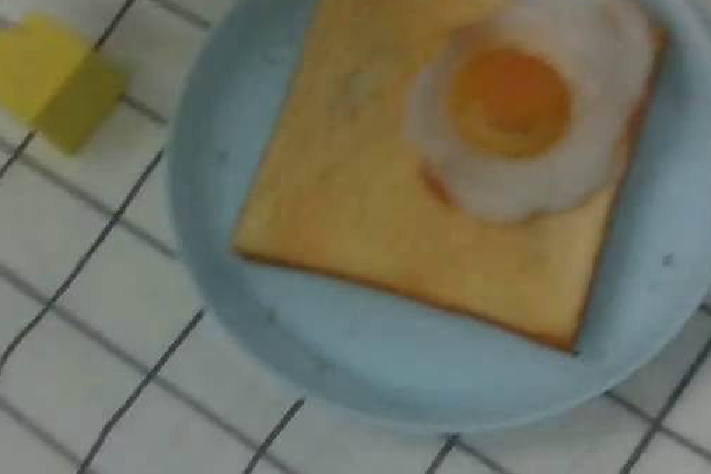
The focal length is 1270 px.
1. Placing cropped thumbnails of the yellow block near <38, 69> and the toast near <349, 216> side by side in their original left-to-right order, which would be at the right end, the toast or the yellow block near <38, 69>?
the toast
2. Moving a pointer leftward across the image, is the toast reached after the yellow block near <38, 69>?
no
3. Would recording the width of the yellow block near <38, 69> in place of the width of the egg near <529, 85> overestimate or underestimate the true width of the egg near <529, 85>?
underestimate
